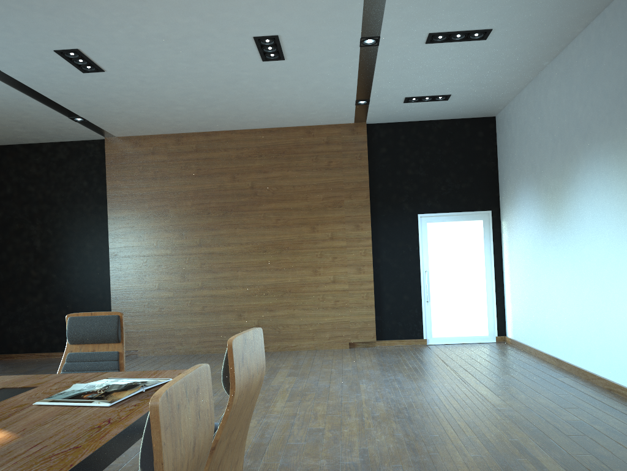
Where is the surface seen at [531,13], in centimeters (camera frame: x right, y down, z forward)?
(211, -239, 524)

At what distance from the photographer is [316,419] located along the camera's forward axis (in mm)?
4859

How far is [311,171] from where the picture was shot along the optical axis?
9.00 metres

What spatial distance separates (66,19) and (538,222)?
5.97 meters

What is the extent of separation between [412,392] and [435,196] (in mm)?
4220

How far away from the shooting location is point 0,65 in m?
5.93

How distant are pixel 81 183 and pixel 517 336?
7.60 metres

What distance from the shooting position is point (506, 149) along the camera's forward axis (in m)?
8.48

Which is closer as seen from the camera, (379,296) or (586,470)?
(586,470)

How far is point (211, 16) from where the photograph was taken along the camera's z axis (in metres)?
5.01

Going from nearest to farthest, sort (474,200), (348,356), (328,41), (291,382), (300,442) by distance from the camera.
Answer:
(300,442) → (328,41) → (291,382) → (348,356) → (474,200)

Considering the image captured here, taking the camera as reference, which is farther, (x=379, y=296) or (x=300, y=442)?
(x=379, y=296)

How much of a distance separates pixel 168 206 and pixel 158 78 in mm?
2934

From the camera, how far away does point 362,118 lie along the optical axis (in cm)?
871

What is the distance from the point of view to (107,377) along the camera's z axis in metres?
3.01

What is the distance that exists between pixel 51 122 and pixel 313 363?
17.5ft

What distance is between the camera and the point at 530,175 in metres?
7.44

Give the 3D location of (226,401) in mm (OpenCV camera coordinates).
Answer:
(-906, 1470, 5673)

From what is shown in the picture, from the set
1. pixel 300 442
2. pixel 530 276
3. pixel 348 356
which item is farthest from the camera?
pixel 348 356

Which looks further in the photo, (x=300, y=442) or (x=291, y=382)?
(x=291, y=382)

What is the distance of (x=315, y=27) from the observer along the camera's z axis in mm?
5350

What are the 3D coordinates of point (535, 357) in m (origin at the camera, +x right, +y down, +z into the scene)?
(3.04, 1.32, 7.42)

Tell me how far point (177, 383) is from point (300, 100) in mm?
6964
